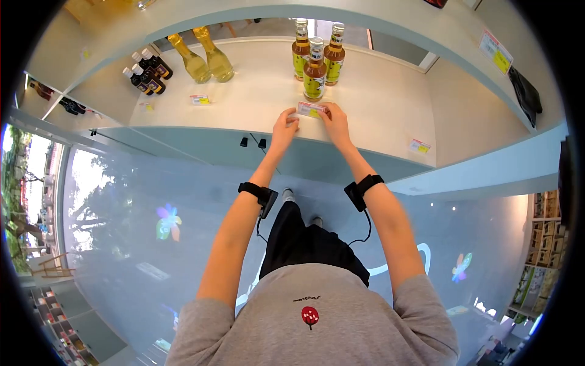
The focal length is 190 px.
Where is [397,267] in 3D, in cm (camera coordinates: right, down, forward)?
(18.4, 13.9, 25.2)

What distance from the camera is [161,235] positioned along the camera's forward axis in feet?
16.209

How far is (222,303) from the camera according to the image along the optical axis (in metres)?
0.207

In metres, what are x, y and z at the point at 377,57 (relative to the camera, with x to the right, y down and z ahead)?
(0.307, -0.436, 0.481)

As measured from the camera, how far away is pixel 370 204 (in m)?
0.364

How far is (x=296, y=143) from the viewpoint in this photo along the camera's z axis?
102.1 cm

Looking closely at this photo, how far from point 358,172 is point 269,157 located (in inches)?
7.86

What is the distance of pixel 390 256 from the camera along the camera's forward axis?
0.281 metres

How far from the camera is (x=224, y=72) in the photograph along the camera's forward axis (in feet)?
1.601

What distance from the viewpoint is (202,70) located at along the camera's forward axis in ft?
1.649

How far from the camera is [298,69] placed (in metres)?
0.440

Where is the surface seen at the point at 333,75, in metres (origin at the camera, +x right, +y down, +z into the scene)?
(0.128, -0.305, 0.452)

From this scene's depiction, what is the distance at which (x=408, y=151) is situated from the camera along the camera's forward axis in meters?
0.468
